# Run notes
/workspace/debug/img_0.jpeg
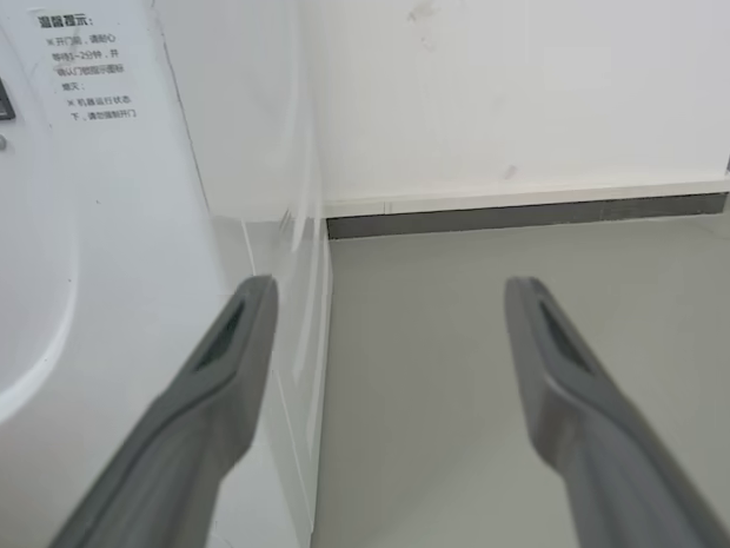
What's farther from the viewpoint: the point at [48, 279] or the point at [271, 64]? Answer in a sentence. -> In this photo, of the point at [48, 279] and the point at [271, 64], the more distant one is the point at [271, 64].
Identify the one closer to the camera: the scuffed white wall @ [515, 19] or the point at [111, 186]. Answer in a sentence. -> Out of the scuffed white wall @ [515, 19] and the point at [111, 186], closest to the camera is the point at [111, 186].
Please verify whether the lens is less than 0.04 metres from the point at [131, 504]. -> nope
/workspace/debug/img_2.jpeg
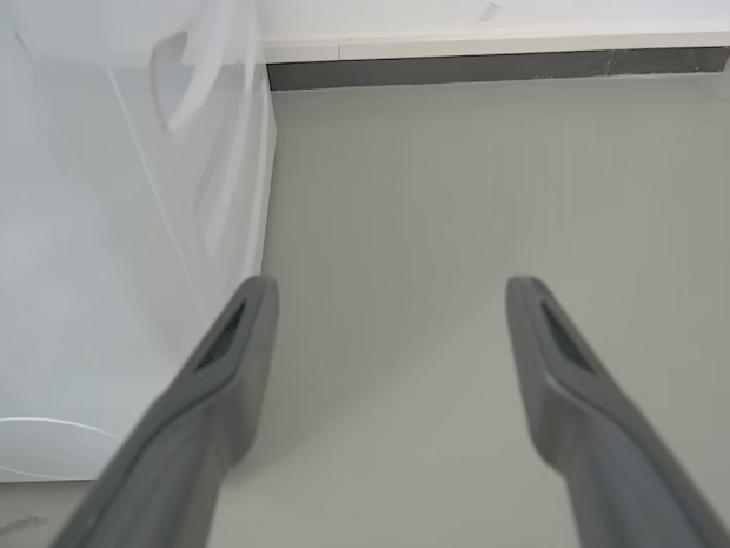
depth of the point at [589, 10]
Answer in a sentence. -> The distance from the camera to the point at [589, 10] comes out to 0.785 metres.
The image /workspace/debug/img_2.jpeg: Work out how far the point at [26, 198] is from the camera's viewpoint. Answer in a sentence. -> The camera sees the point at [26, 198] at a depth of 0.235 metres.
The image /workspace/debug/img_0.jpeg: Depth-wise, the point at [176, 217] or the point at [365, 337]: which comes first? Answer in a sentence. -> In the comparison between the point at [176, 217] and the point at [365, 337], the closer to the camera is the point at [176, 217].
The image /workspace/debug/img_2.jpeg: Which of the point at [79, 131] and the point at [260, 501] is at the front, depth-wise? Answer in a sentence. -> Checking the point at [79, 131] against the point at [260, 501], the one with less depth is the point at [79, 131].
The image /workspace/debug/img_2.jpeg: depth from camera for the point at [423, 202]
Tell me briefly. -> The point at [423, 202] sits 0.704 metres from the camera.
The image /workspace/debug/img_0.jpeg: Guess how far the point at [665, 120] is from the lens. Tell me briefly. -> The camera depth at the point at [665, 120] is 0.886 metres.
